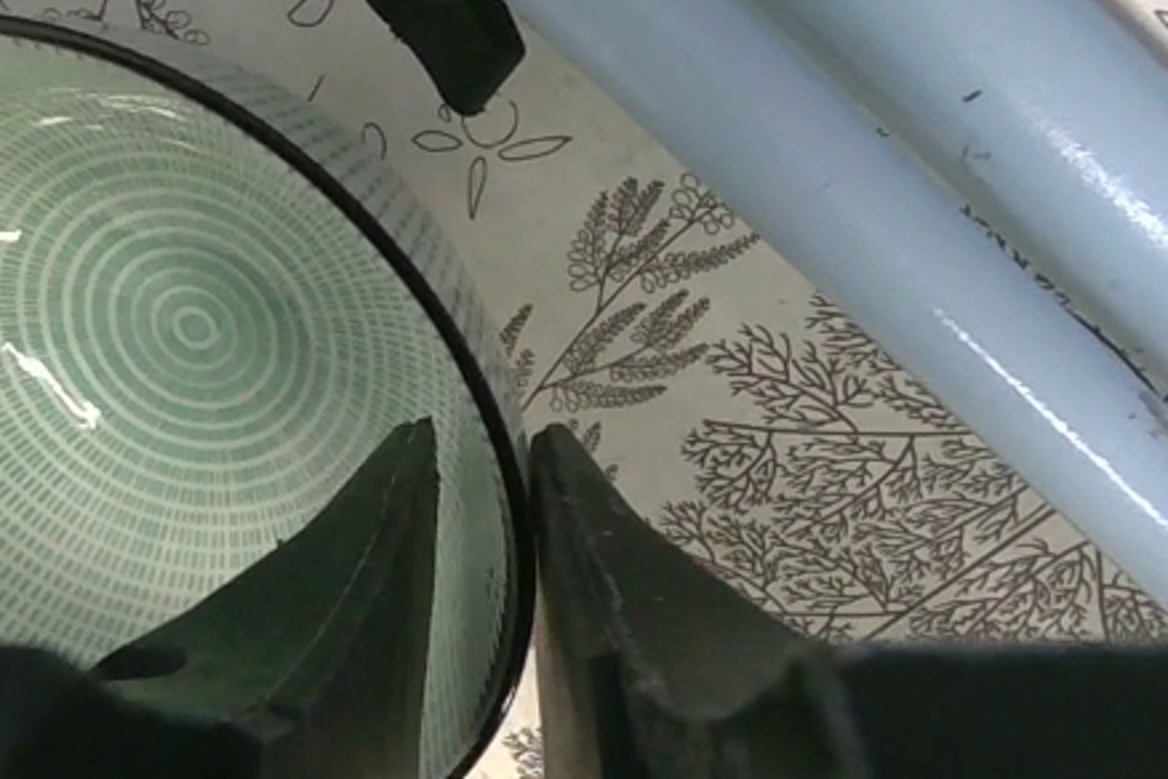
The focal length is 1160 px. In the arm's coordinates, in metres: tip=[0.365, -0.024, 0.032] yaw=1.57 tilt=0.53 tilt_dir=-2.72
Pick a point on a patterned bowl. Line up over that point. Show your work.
Patterned bowl: at (54, 308)
Going straight down, the gripper lands at: (525, 357)
Error right in the image ~ -0.065 m
Error up in the image ~ 0.010 m
Image right, in the arm's axes = (cos(yaw), sin(yaw)) = (cos(1.57), sin(1.57)) = (0.001, 1.000)
Image up, in the arm's axes = (-sin(yaw), cos(yaw)) = (-1.000, 0.001)
Move = error right * image right + error up * image up = -0.065 * (0.001, 1.000) + 0.010 * (-1.000, 0.001) = (-0.010, -0.065) m
Goal = tip + move = (0.365, -0.024) + (-0.010, -0.065) = (0.355, -0.089) m
Distance to move = sqrt((-0.010)**2 + (-0.065)**2) = 0.066 m
Already lined up (within 0.02 m)? 0.066 >= 0.02, so no
